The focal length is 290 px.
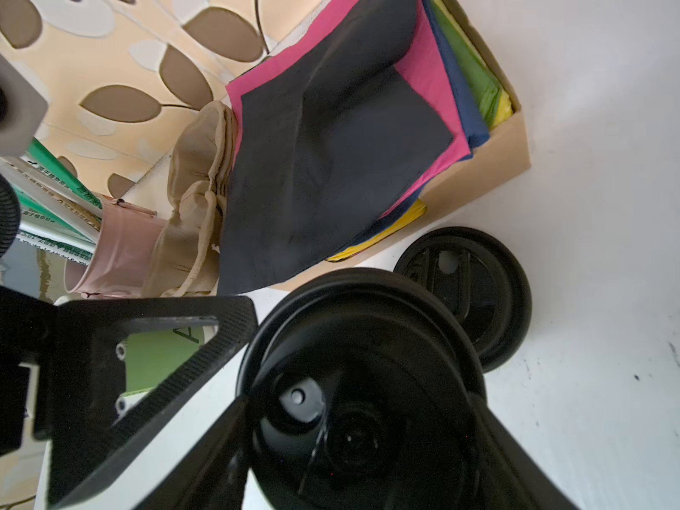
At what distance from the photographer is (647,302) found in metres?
0.130

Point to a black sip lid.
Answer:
[359,410]

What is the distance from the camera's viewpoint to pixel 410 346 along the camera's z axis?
84 millimetres

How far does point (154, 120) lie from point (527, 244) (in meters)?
0.609

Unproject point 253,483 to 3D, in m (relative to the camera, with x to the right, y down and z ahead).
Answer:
(-0.025, 0.064, 0.089)

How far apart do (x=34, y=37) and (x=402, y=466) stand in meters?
0.615

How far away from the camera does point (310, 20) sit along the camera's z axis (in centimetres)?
37.9

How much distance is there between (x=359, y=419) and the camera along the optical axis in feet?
0.264

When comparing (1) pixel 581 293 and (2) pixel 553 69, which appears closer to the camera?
(1) pixel 581 293

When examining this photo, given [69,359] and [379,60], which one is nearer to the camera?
[69,359]

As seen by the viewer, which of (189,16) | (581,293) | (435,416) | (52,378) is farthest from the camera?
(189,16)

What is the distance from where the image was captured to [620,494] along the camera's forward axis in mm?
125

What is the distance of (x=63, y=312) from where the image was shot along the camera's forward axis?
4.83 inches

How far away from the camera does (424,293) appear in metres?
0.097

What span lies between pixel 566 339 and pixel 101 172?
813mm

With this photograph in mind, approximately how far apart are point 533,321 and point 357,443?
0.427 ft

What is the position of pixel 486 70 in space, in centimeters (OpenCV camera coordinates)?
(7.8, -9.1, 14.4)

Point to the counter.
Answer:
(646, 221)

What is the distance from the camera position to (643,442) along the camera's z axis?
0.403 ft
